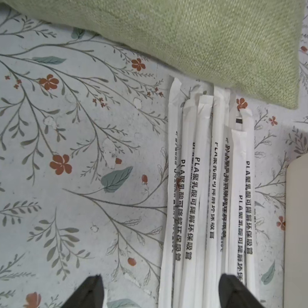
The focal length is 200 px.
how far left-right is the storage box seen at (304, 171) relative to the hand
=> Roughly 5.6 inches to the right for the storage box seen at (304, 171).
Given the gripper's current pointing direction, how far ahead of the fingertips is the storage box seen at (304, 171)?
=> Around 4.7 inches to go.
